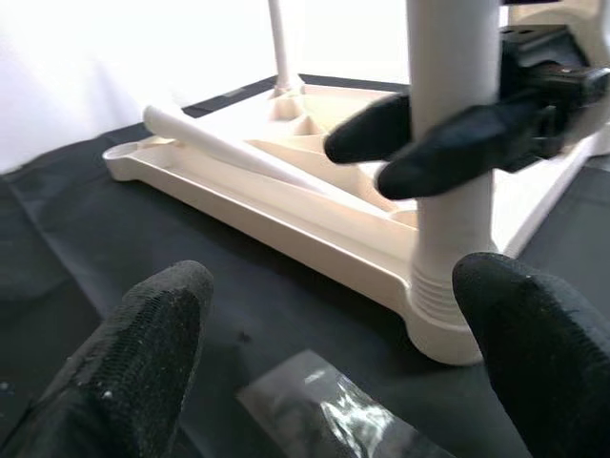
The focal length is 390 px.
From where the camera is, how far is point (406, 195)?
0.139m

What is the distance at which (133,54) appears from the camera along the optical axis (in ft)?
2.277

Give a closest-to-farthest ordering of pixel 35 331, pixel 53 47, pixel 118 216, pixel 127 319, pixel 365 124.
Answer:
pixel 127 319, pixel 365 124, pixel 35 331, pixel 118 216, pixel 53 47

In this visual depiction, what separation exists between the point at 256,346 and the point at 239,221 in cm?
13.1

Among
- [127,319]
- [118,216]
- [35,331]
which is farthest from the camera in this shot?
[118,216]

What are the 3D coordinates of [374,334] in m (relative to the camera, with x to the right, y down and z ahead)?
(0.040, 0.065, 0.241)

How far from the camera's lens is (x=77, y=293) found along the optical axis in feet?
1.053

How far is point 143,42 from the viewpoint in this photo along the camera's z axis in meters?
0.699

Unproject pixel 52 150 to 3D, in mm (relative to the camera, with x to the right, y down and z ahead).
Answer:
(-438, -135, 653)

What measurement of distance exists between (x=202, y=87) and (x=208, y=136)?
420mm

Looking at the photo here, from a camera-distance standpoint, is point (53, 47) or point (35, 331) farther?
point (53, 47)

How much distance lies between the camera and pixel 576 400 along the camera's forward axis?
61mm

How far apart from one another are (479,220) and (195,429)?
17.8 cm

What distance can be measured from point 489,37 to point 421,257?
0.100 m

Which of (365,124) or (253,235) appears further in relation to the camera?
(253,235)

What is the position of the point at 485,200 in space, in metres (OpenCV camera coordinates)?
(0.074, -0.012, 0.163)

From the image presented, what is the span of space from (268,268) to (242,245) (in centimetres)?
4.4

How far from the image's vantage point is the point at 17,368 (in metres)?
0.262

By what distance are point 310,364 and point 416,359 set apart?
0.201ft

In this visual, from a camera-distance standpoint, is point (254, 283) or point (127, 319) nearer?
point (127, 319)

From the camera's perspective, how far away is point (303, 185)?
34.7cm

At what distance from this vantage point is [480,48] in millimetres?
137

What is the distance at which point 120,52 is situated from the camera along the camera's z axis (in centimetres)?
67.9
